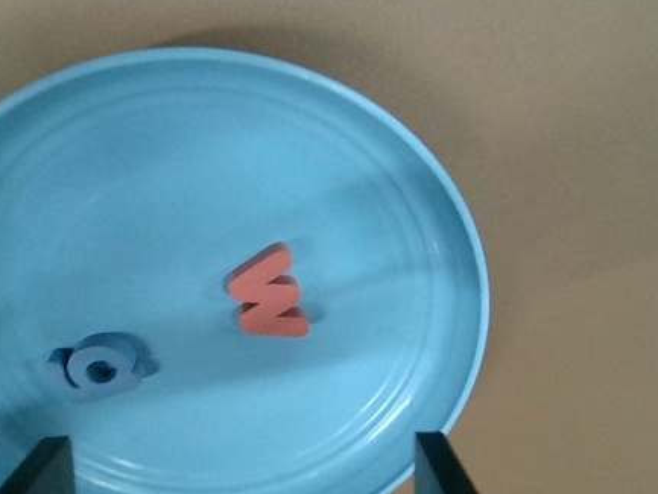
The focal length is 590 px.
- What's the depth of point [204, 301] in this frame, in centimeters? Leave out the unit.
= 21.2
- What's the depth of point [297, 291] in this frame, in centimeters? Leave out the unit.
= 21.1
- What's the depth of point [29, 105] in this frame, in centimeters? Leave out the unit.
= 16.0
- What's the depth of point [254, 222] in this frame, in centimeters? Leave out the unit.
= 20.2
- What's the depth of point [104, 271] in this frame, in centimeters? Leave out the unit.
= 20.2
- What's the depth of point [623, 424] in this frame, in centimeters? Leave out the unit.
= 27.1
